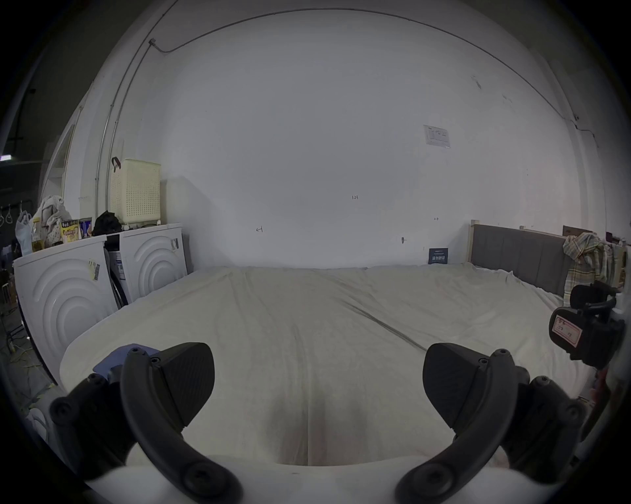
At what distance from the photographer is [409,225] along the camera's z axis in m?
1.181

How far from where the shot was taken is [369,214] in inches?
46.46

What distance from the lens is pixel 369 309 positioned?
622 millimetres

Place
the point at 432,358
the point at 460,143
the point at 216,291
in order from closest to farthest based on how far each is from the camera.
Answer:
1. the point at 432,358
2. the point at 216,291
3. the point at 460,143

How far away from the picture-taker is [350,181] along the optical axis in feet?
3.756

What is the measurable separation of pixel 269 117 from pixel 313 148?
40.6 centimetres

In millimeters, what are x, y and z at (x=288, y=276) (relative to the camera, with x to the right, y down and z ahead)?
(-151, 132, 1011)

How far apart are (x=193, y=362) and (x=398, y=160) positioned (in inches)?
54.53

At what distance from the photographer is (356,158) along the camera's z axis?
3.652 ft

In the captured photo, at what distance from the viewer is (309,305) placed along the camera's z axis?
2.209 ft

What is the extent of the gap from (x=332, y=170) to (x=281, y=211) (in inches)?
16.89

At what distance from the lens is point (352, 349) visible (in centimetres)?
42.8

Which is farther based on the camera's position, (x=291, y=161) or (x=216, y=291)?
(x=291, y=161)

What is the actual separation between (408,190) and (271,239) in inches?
39.15

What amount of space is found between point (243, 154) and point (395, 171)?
3.449 feet

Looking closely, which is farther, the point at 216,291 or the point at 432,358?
the point at 216,291

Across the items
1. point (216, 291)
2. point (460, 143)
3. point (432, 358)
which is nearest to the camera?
point (432, 358)

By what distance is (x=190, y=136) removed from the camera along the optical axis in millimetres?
1107

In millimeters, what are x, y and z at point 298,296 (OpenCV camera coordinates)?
(-71, 180, 747)

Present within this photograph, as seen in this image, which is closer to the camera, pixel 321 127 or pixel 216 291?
pixel 216 291

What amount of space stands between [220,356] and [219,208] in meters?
1.114

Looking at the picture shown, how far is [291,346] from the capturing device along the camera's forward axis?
1.457 feet

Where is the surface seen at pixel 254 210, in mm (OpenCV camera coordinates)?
(-417, -290, 1210)
